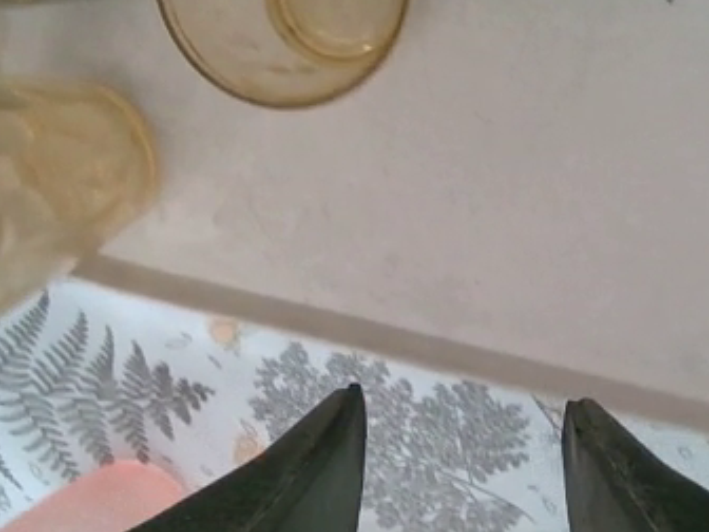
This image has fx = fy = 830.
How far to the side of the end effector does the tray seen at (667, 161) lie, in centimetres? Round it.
Roughly 7 cm to the right.
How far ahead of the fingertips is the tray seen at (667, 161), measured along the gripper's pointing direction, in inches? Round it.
It's 6 in.
